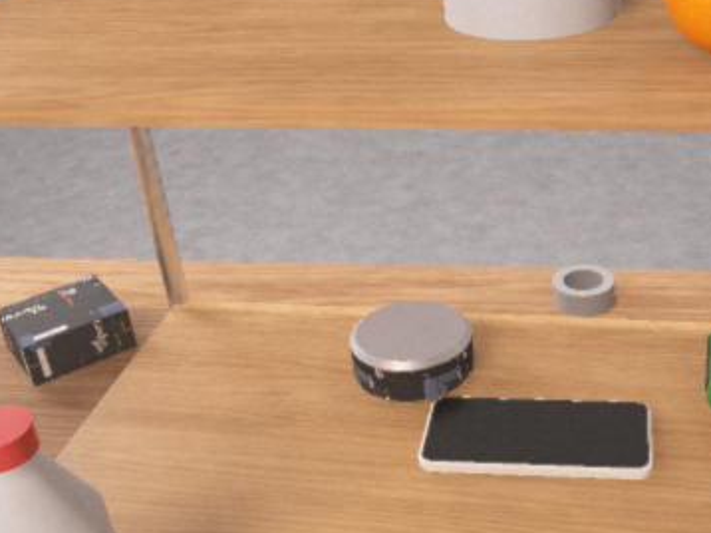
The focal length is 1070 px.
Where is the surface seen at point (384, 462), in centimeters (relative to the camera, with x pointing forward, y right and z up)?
(67.6, 1.8, -12.3)

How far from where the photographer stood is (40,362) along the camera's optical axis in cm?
81.6

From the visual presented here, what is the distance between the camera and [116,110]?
479 millimetres

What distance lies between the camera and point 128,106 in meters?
0.476

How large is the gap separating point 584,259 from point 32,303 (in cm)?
206.3

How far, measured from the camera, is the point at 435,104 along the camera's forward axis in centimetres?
43.5

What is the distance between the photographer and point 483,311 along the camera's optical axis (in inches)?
32.98

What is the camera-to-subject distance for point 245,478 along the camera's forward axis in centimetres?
68.0

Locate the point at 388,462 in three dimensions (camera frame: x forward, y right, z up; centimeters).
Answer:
(67.5, 2.1, -12.3)

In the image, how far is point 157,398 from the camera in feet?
2.519

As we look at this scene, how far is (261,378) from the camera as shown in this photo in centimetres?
77.3

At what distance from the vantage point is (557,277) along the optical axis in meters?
0.832

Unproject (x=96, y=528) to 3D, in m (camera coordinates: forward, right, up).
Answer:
(0.486, -0.114, -0.116)
